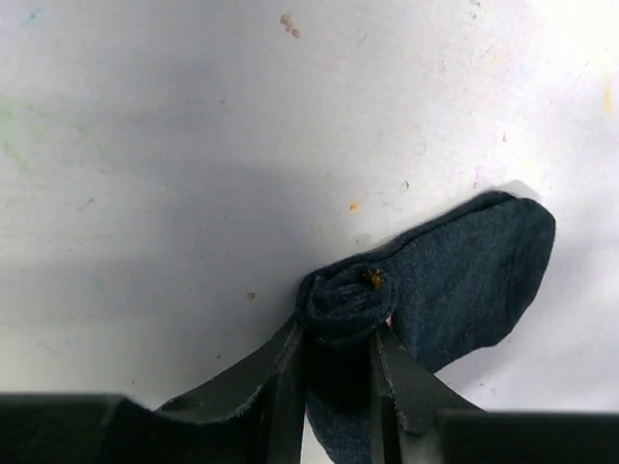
does the gripper's pointing line pass within 2 centimetres of the navy blue knitted sock
Return a boolean.
Answer: False
Depth estimate for the navy blue knitted sock, please.
Answer: Roughly 17.5 centimetres
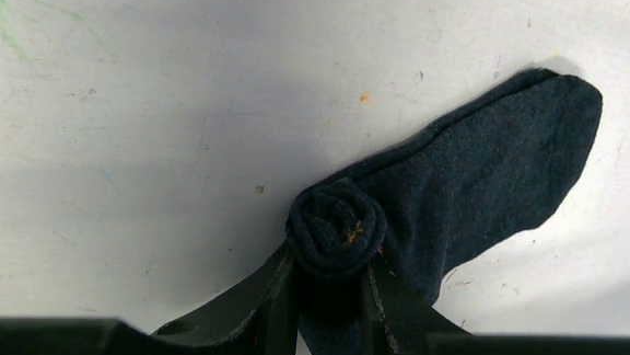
does the gripper's pointing line pass within 3 centimetres of the navy blue knitted sock
Return a boolean.
Answer: False
Depth estimate for the navy blue knitted sock, please.
Answer: Roughly 17.7 centimetres
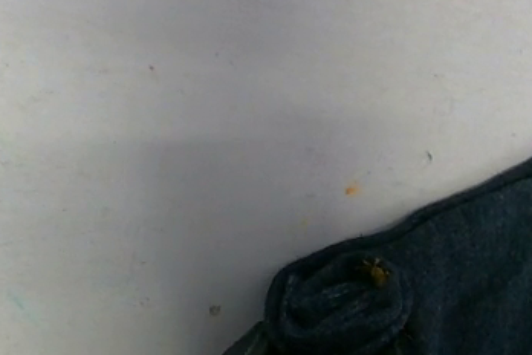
Depth estimate for the navy blue knitted sock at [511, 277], please.
Answer: Roughly 17.4 centimetres
